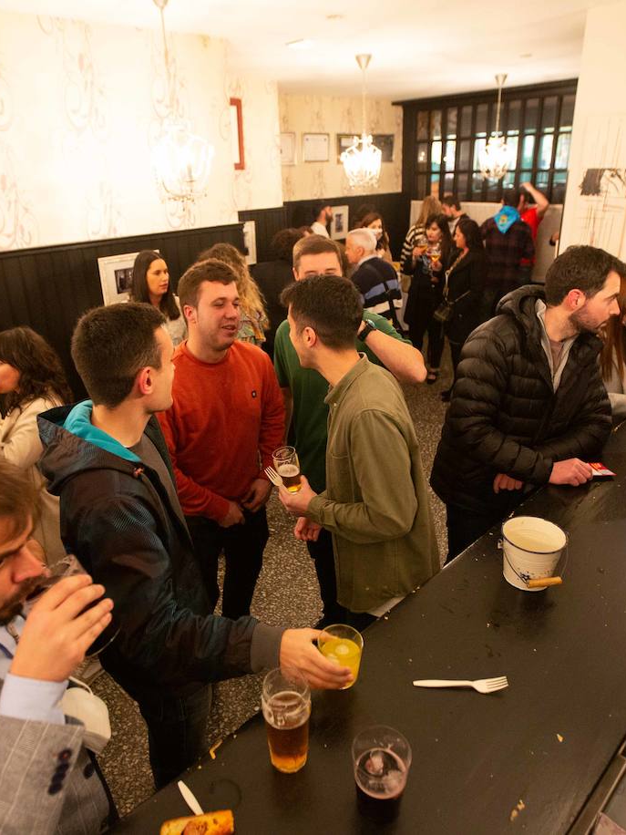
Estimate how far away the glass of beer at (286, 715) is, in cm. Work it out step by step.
Endpoints: (279, 671), (279, 772)
True span ≈ 18.6 cm
Span in the image = 772 - 671 = 101 px
Focal length ≈ 550 px
Depth = focal length · true span / span in the image = 550 · 18.6 / 101 = 101.3 cm
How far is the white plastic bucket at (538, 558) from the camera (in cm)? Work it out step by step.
Endpoints: (533, 516), (533, 591)
True span ≈ 20.0 cm
Span in the image = 591 - 516 = 75 px
Depth = focal length · true span / span in the image = 550 · 20.0 / 75 = 146.7 cm
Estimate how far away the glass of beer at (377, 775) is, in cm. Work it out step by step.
Endpoints: (379, 725), (387, 825)
True span ≈ 17.5 cm
Span in the image = √((387 - 379)² + (825 - 725)²) = 100 px
Depth = focal length · true span / span in the image = 550 · 17.5 / 100 = 96.2 cm
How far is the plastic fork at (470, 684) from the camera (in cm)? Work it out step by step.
Endpoints: (414, 686), (508, 683)
True span ≈ 20.4 cm
Span in the image = √((508 - 414)² + (686 - 683)²) = 94 px
Depth = focal length · true span / span in the image = 550 · 20.4 / 94 = 119.4 cm
